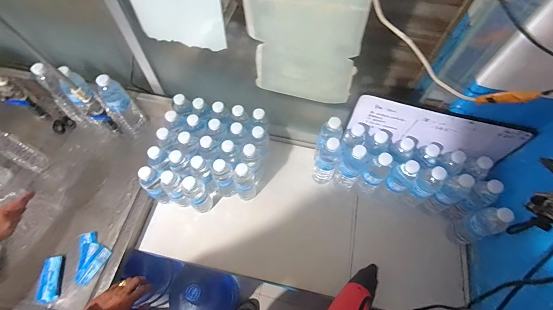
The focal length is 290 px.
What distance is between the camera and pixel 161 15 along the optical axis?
2.113 ft

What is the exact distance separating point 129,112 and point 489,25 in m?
0.868

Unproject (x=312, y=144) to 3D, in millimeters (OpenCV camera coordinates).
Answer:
(117, -33, 935)

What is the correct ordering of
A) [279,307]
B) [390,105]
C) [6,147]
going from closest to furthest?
[390,105], [6,147], [279,307]

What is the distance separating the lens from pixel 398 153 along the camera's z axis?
74.8 centimetres

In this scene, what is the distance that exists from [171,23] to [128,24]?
0.398ft

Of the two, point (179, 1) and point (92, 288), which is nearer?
point (179, 1)

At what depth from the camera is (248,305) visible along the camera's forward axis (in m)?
1.495

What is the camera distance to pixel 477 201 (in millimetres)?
730

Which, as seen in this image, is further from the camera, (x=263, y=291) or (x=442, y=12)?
(x=263, y=291)

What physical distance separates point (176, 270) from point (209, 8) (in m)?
1.126

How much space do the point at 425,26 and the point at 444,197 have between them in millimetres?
459

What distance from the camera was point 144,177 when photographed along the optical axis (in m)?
0.729

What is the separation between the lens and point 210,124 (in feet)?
2.605

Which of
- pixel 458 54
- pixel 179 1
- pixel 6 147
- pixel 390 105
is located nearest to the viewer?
pixel 458 54

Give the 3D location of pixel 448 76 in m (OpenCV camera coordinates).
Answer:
(0.352, -0.161, 0.592)

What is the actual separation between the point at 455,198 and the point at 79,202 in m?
1.011

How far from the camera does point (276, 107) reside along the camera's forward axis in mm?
865

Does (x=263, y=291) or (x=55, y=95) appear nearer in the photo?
(x=55, y=95)

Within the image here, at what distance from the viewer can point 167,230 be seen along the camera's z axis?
0.822 metres

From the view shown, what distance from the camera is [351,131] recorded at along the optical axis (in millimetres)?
768

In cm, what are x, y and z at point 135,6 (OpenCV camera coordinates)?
(-30.7, -32.5, 63.0)

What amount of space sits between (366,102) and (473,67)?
22.2 centimetres
